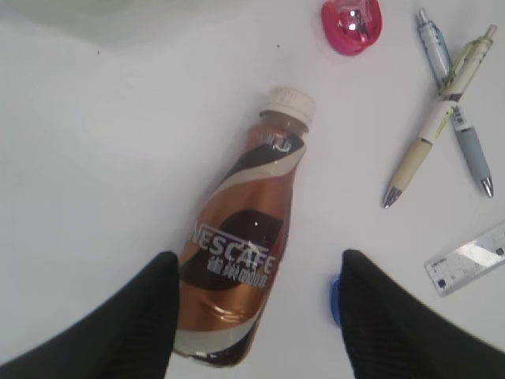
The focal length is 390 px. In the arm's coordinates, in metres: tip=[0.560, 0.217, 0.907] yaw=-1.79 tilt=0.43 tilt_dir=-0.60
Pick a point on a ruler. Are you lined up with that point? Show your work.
Ruler: pixel (458, 268)
Where the gripper would land: (230, 240)
Offset right in the image ≈ 0.176 m
Offset up in the image ≈ -0.030 m
Image right, in the arm's axes = (cos(yaw), sin(yaw)) = (cos(-1.79), sin(-1.79)) = (-0.217, -0.976)
Image up, in the arm's axes = (-sin(yaw), cos(yaw)) = (0.976, -0.217)
Move = offset right × image right + offset up × image up = 0.176 × (-0.217, -0.976) + (-0.030) × (0.976, -0.217) = (-0.067, -0.165) m
New position = tip + move = (0.560, 0.217) + (-0.067, -0.165) = (0.493, 0.052) m
Distance to move = √((-0.067)² + (-0.165)²) = 0.178 m
Lined up (within 0.02 m)? 0.178 ≥ 0.02, so no
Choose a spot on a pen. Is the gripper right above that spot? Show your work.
Pen: pixel (461, 73)
Where the gripper would land: (230, 240)
Offset right in the image ≈ 0.164 m
Offset up in the image ≈ 0.108 m
Image right, in the arm's axes = (cos(yaw), sin(yaw)) = (cos(-1.79), sin(-1.79)) = (-0.217, -0.976)
Image up, in the arm's axes = (-sin(yaw), cos(yaw)) = (0.976, -0.217)
Move = offset right × image right + offset up × image up = 0.164 × (-0.217, -0.976) + 0.108 × (0.976, -0.217) = (0.070, -0.183) m
New position = tip + move = (0.560, 0.217) + (0.070, -0.183) = (0.630, 0.034) m
Distance to move = √(0.070² + (-0.183)²) = 0.196 m
Lined up (within 0.02 m)? 0.196 ≥ 0.02, so no
